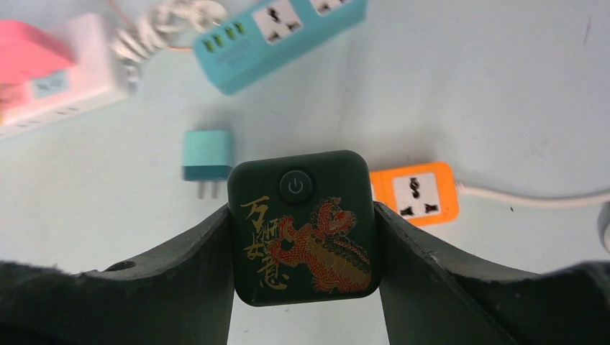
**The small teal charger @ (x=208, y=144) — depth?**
270 mm.

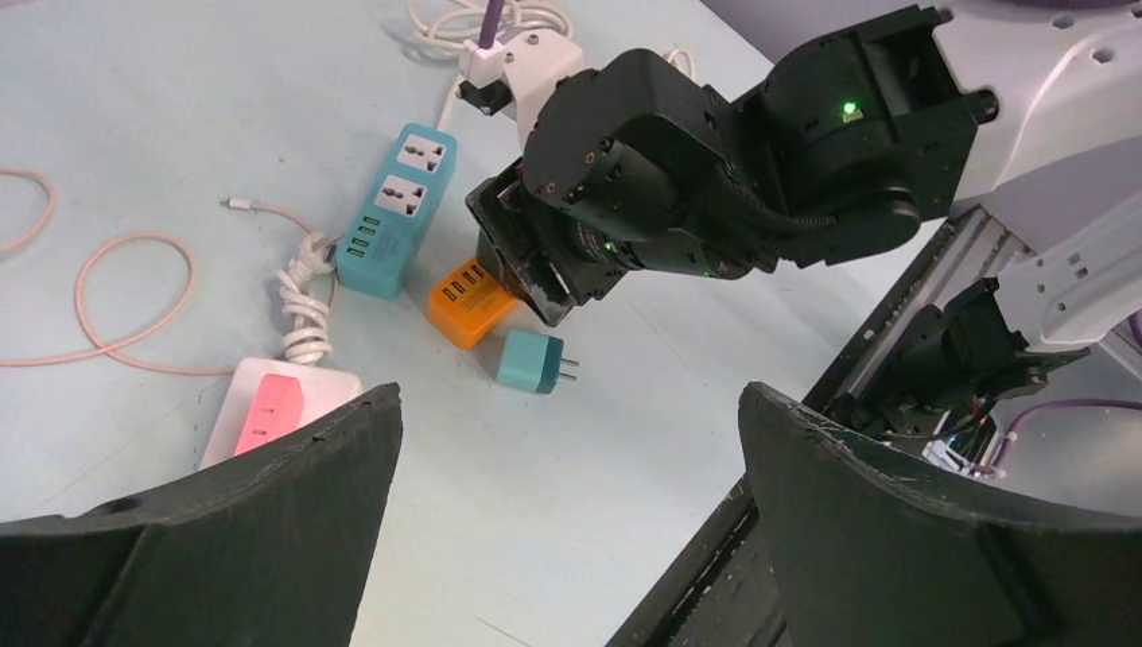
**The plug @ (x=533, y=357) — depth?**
438 mm.

